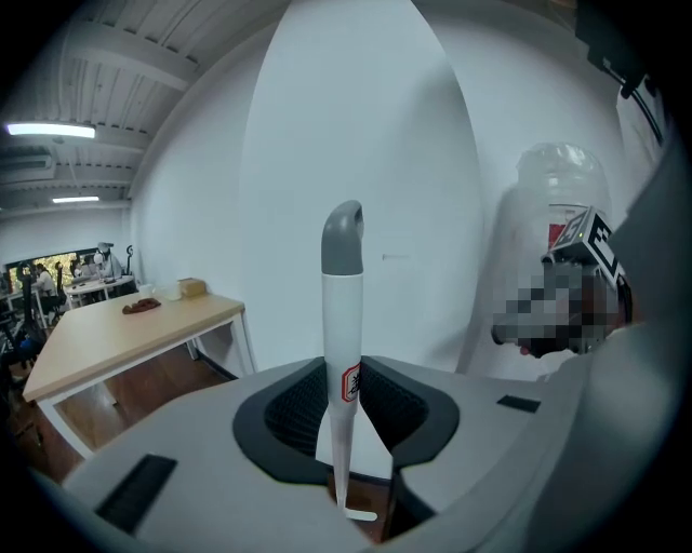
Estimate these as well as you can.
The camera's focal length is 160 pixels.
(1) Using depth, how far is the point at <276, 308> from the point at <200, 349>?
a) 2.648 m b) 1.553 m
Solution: b) 1.553 m
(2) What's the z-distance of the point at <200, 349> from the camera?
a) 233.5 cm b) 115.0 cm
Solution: b) 115.0 cm
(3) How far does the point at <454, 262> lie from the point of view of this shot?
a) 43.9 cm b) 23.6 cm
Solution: b) 23.6 cm
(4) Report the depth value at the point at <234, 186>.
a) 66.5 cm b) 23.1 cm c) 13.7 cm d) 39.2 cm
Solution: a) 66.5 cm
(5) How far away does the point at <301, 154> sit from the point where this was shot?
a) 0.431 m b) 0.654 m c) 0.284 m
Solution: c) 0.284 m
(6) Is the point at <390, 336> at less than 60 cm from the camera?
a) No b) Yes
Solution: b) Yes
